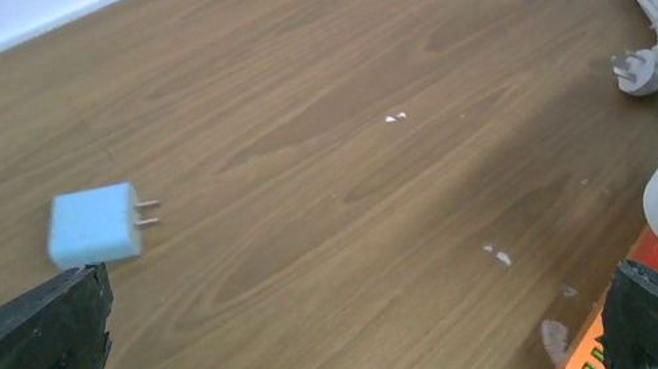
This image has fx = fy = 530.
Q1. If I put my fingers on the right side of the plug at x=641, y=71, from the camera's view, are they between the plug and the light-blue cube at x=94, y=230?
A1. No.

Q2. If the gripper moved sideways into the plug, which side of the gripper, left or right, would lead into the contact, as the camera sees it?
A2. Right.

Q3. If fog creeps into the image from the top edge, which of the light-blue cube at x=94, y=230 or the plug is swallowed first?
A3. The plug.

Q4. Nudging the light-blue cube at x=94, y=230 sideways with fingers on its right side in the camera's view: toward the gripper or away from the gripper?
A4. Away from the gripper.

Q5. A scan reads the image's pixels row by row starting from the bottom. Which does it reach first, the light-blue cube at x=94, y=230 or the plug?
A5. The light-blue cube.

